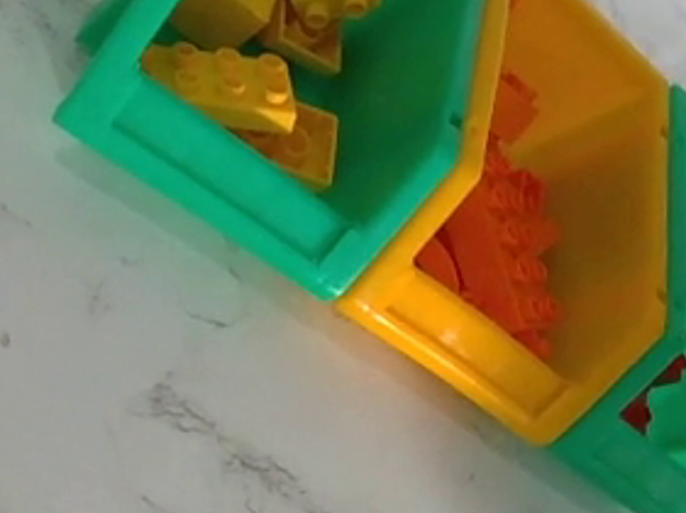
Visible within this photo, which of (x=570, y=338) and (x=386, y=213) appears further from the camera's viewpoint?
(x=570, y=338)

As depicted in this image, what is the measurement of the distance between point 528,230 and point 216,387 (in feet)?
0.518

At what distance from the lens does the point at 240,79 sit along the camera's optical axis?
337 mm

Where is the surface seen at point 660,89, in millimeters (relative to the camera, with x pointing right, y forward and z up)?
(141, 468, 75)

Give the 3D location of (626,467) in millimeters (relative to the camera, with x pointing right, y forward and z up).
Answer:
(118, 424, -90)

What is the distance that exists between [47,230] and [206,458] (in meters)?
0.094

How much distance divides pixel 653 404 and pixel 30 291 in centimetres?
35.0

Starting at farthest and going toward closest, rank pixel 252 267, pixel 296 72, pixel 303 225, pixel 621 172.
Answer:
1. pixel 621 172
2. pixel 296 72
3. pixel 252 267
4. pixel 303 225

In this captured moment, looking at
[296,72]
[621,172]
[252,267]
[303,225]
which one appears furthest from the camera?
[621,172]

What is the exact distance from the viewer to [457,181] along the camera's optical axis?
341mm

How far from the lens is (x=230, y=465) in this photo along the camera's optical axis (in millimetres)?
329

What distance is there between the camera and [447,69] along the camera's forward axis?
14.14 inches

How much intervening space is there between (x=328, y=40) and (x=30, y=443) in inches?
8.26

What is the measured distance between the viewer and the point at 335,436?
1.205 ft

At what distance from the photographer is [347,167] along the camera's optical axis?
0.366m

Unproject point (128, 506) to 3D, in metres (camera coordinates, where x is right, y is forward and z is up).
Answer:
(-0.068, 0.295, -0.080)

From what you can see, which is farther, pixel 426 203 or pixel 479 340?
pixel 479 340

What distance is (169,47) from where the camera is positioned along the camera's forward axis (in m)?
0.366

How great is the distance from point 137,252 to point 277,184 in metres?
0.054

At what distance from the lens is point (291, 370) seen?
1.192 ft

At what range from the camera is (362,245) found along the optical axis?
339mm

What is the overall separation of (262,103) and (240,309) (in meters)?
0.075

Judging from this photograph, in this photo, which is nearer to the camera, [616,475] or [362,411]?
[362,411]
